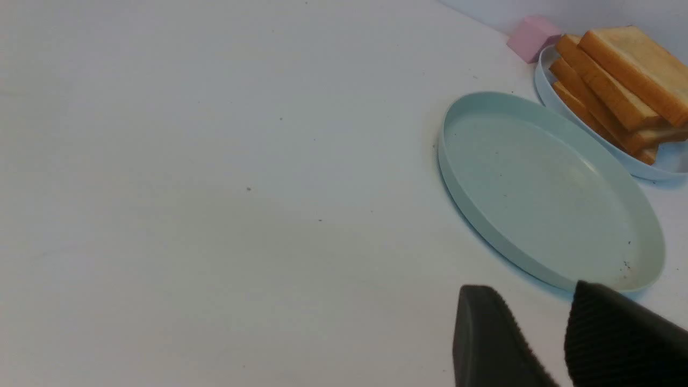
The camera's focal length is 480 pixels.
Q1. I'd like the distance from the camera to the spot at <289, 104>. I need it in m. No need to be exact.
A1. 0.34

Q2. Relative to the spot at <370, 267>, how far back does the spot at <436, 75> sit in m? No need to be exact.
A2. 0.17

Q3. I want to know how far the spot at <117, 37> is from the camera. I need it in m. No need to be exact.
A3. 0.31

Q4. Which is nearer to the camera, would you say: the spot at <469, 177> or the spot at <73, 307>?
A4. spot at <73, 307>

Q5. What is the depth value of the spot at <515, 184> in m? No need to be exact.
A5. 0.36

